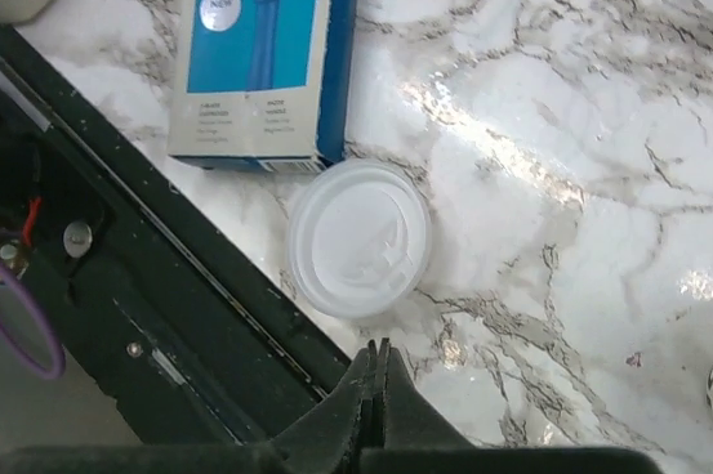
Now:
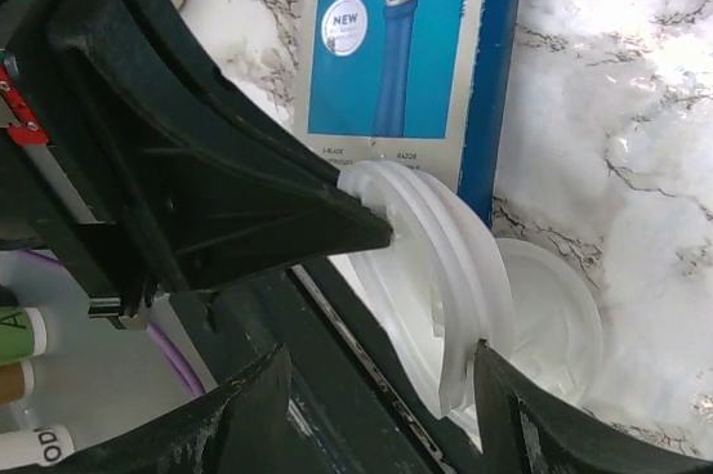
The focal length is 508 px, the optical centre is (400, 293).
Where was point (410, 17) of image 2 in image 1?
[276, 1]
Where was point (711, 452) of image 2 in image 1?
[512, 304]
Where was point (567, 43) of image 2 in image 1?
[393, 27]
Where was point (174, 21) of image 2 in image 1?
moved
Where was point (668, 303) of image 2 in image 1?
[474, 200]
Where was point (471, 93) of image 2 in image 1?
[325, 51]
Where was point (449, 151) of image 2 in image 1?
[309, 96]
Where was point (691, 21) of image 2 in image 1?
[470, 12]
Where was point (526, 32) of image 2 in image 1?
[364, 21]
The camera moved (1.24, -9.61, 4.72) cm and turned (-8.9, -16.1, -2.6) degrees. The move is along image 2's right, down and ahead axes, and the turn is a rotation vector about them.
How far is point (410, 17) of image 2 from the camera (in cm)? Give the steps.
Match in image 1: (276, 1)
Lens distortion: small
Corrected for the turn = (276, 1) rotated by (8.9, 16.1, 2.6) degrees = (432, -108)
Disparity in y = -108 - 17 = -125 px
Pixels from centre = -108 - 293 = -401 px
Depth = (focal length * move down - pixels from centre * move ahead) / disparity = (508 * (-9.61) - (-401) * 4.72) / (-125) = (-4881.88 - (-1892.72)) / (-125) = -2989.16 / (-125) = 23.9 cm
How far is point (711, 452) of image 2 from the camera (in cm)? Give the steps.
Match in image 1: (512, 304)
Lens distortion: small
Corrected for the turn = (512, 304) rotated by (8.9, 16.1, 2.6) degrees = (679, 230)
Disparity in y = 230 - 452 = -222 px
Pixels from centre = 230 - 293 = -63 px
Depth = (focal length * move down - pixels from centre * move ahead) / disparity = (508 * (-9.61) - (-63) * 4.72) / (-222) = (-4881.88 - (-297.36)) / (-222) = -4584.52 / (-222) = 20.7 cm
